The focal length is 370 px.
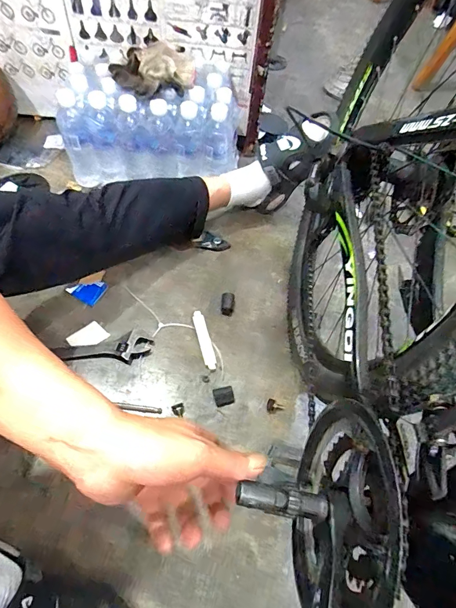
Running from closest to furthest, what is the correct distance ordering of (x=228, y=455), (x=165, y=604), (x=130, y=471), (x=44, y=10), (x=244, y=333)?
(x=130, y=471), (x=228, y=455), (x=165, y=604), (x=244, y=333), (x=44, y=10)

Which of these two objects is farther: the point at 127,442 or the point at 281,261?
the point at 281,261

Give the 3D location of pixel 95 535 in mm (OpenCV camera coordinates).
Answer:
(-191, 332, 536)

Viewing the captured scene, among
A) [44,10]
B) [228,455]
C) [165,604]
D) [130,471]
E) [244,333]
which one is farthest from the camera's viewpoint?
[44,10]

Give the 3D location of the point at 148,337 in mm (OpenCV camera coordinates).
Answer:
(-148, 62, 699)

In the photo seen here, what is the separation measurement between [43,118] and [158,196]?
594 mm

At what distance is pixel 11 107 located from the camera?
0.907m

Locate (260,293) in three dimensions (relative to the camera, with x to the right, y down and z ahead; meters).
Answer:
(0.067, -0.021, 0.777)

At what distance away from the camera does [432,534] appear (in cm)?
27.1

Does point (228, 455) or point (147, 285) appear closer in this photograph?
point (228, 455)

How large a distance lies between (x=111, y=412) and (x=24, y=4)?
0.978m

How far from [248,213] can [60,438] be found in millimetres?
746

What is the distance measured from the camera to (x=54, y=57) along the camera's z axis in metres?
0.900

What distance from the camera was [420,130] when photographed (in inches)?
13.05

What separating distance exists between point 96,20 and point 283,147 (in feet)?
1.697

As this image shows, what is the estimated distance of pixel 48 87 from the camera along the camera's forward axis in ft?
3.162

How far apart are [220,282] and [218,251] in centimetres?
8.9

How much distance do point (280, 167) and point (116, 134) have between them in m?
0.362

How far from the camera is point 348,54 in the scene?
4.633 ft

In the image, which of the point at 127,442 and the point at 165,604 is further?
the point at 165,604

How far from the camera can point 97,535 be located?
53.7 cm

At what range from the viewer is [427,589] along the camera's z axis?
0.263m

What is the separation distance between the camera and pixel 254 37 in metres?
0.839
